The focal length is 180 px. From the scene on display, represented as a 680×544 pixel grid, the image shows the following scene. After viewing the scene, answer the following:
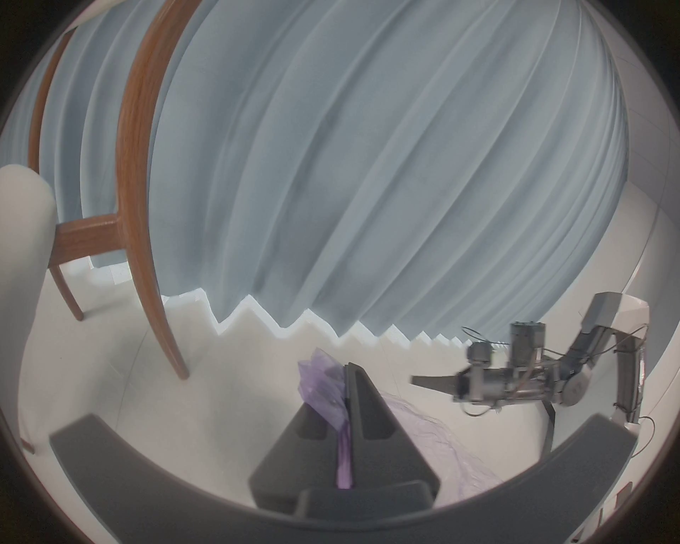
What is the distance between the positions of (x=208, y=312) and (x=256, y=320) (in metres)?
0.143

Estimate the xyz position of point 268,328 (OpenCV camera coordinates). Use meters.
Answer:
(-0.219, 0.169, 0.521)

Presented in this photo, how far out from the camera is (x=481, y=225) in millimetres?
434

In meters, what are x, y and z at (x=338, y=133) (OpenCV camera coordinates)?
(-0.005, -0.273, 0.306)

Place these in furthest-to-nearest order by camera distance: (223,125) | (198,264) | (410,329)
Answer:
1. (410,329)
2. (198,264)
3. (223,125)

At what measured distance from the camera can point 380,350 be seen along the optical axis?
688mm

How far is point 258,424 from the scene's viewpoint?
1.037ft

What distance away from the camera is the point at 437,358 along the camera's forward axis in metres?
0.818

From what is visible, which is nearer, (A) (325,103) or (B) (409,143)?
(A) (325,103)

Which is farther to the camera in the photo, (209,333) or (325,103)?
(209,333)

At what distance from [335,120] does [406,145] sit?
0.513 ft

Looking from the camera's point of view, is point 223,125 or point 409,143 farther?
point 409,143

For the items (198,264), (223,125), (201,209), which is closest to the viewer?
(223,125)

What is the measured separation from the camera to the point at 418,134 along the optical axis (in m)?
0.328

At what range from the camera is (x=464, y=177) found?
1.080 feet

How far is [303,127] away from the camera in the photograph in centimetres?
26.9

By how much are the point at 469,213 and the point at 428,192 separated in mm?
178

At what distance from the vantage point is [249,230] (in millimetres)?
335

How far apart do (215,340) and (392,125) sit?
62.4 cm

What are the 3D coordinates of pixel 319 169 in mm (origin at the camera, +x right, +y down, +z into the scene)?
(-42, -211, 343)

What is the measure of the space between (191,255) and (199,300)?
6.23 inches

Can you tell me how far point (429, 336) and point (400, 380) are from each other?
13.76 inches

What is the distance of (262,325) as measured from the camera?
51.6 cm
